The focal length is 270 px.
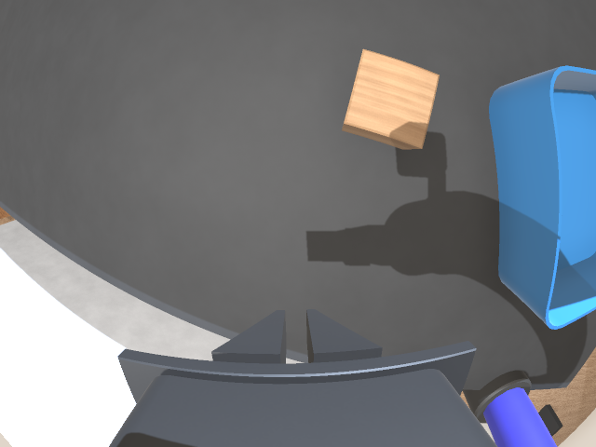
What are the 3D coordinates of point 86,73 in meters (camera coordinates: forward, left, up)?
(0.201, 0.239, 0.170)

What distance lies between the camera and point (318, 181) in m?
0.202

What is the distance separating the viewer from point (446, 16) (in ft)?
0.492

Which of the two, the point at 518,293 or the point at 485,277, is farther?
the point at 485,277

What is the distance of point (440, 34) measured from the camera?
0.156 meters

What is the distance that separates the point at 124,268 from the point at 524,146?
15.13 inches

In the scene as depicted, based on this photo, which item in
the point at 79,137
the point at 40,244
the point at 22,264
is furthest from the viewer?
the point at 40,244

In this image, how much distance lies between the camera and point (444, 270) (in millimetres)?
205

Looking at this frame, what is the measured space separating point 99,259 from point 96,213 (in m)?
0.057

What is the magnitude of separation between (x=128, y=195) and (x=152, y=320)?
0.459 meters

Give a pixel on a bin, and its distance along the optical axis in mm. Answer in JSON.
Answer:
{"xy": [541, 191], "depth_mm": 124}

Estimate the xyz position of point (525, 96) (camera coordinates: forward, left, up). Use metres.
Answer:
(0.116, -0.150, 0.083)

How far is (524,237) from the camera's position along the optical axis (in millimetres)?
151

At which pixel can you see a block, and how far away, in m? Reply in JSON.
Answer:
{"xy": [391, 101], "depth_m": 0.136}

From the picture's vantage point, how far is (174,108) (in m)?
0.201

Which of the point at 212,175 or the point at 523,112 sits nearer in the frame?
the point at 523,112

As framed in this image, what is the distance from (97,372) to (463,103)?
671 mm

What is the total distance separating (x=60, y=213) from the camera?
0.252 metres

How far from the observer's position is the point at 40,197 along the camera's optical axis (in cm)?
25.4
